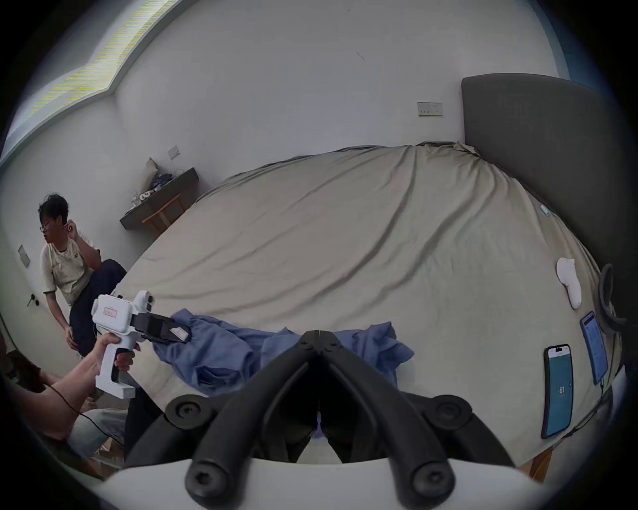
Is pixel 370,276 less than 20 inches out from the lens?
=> yes
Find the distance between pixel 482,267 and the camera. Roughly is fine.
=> 11 inches
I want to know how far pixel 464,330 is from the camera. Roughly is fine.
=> 9 inches
